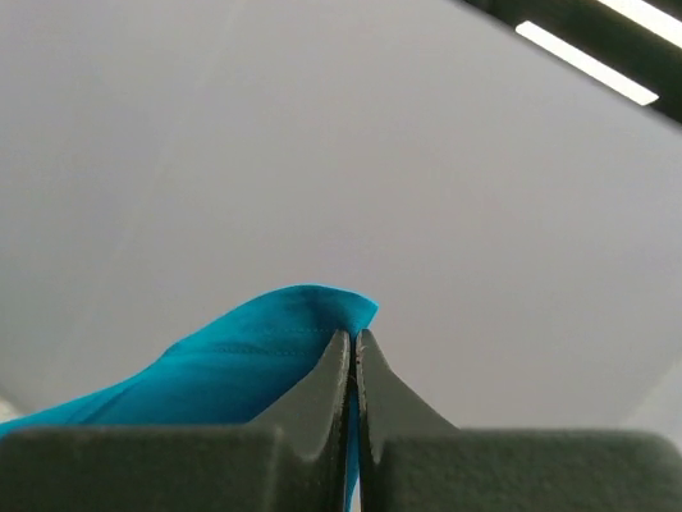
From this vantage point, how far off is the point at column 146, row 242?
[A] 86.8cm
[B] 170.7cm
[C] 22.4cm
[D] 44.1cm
A
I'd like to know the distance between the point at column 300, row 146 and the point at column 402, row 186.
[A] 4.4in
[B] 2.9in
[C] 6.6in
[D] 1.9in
C
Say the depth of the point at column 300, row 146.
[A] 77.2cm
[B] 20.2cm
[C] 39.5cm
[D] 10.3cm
A
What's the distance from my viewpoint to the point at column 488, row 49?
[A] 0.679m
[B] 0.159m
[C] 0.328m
A
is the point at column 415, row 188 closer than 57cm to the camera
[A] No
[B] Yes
A
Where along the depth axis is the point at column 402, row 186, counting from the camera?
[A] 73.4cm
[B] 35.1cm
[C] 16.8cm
A
